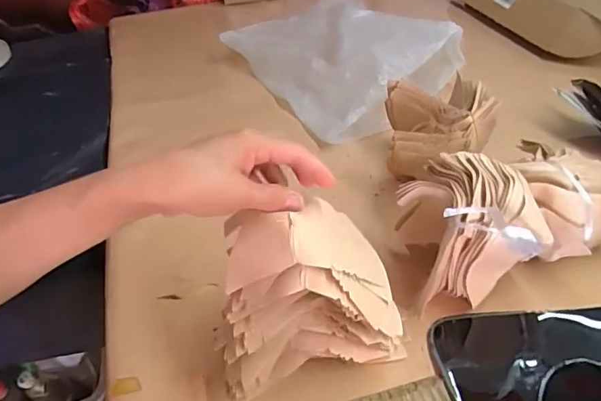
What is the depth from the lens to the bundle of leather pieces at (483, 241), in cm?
44.6
